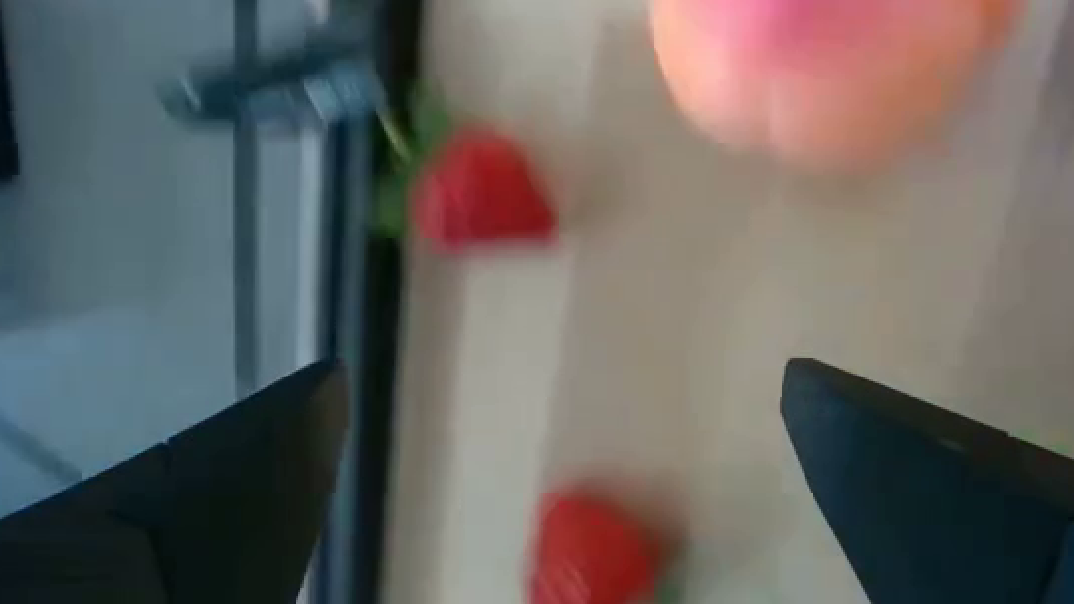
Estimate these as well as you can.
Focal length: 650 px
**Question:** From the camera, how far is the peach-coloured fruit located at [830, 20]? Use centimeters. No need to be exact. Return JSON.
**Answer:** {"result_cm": 10}

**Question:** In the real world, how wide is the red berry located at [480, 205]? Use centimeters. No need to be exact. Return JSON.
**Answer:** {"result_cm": 3}

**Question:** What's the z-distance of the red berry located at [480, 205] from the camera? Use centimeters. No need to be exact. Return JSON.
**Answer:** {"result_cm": 15}

